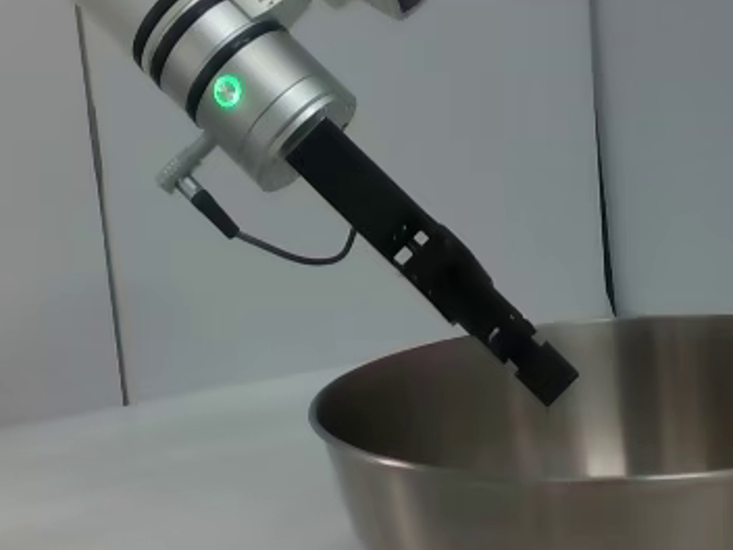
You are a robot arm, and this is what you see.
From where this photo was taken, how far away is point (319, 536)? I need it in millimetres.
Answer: I'd say 576mm.
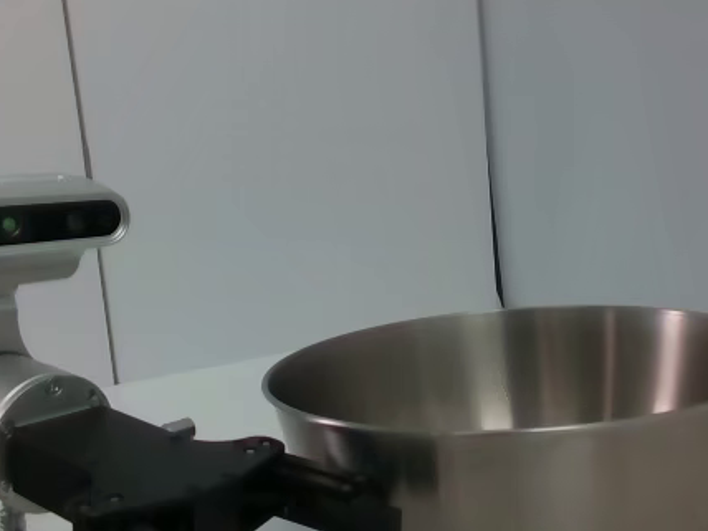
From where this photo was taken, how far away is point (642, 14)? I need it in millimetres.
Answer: I'd say 808mm.
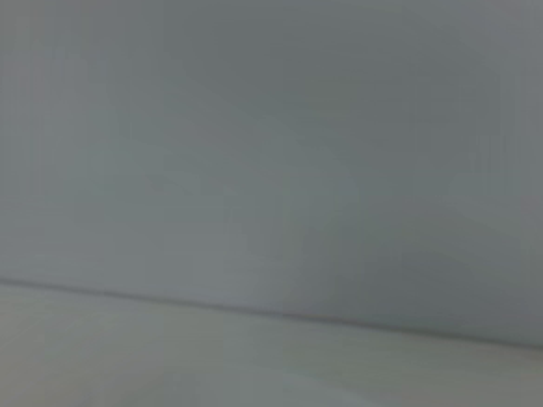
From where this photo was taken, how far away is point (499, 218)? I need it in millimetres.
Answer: I'd say 389mm.
